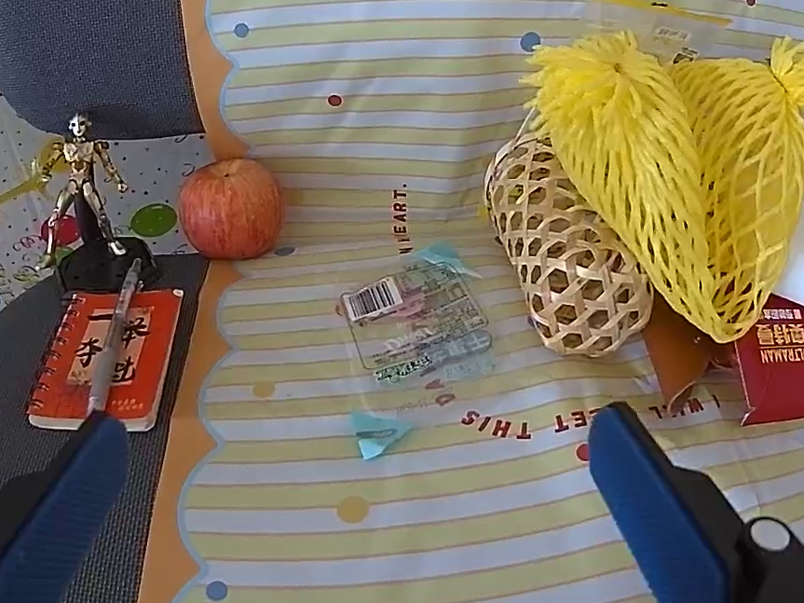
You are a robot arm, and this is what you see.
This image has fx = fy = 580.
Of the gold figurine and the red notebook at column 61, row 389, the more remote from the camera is the gold figurine.
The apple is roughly 7.4 centimetres across.
